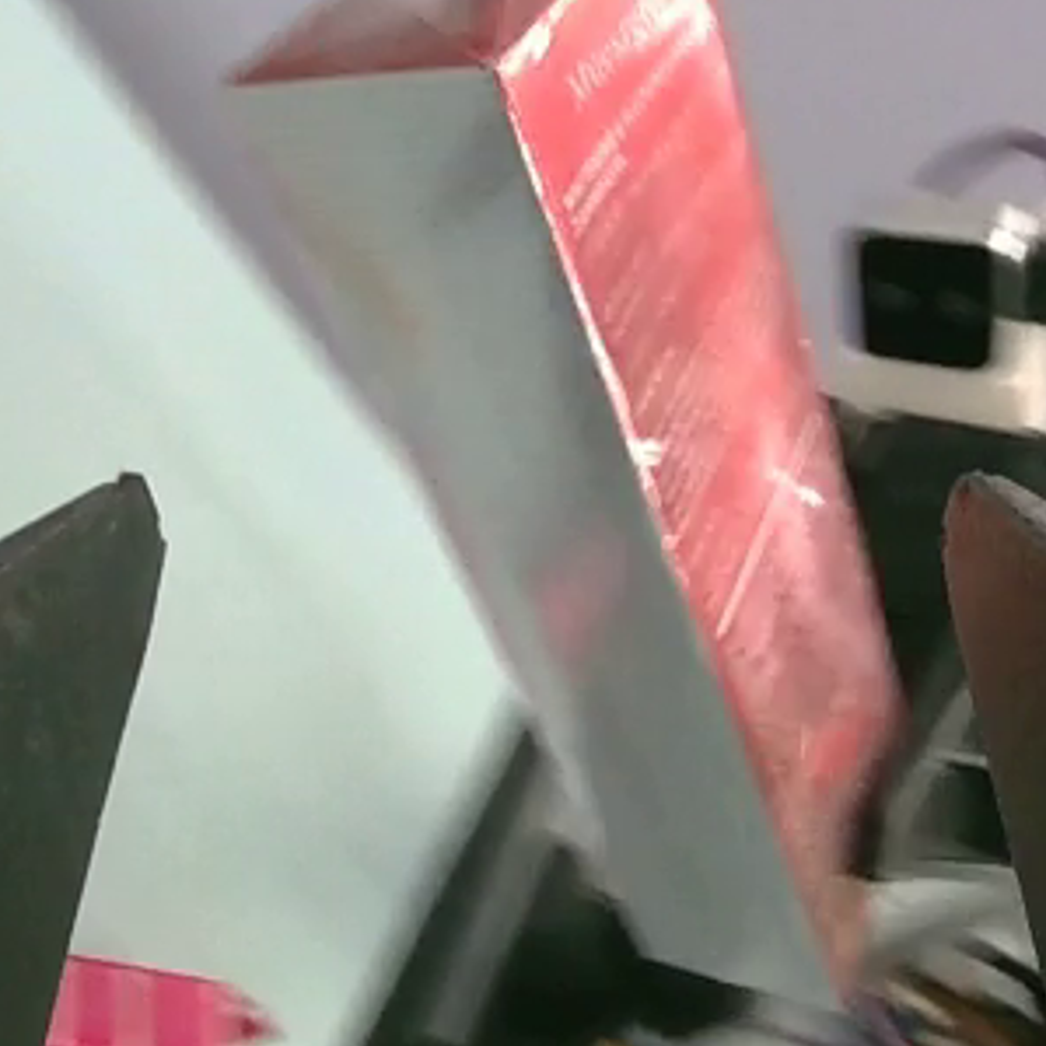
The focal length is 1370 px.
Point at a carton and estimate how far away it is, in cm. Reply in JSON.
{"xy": [498, 138], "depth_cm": 15.4}
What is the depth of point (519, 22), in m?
0.154
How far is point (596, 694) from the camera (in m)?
0.221
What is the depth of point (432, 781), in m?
0.707
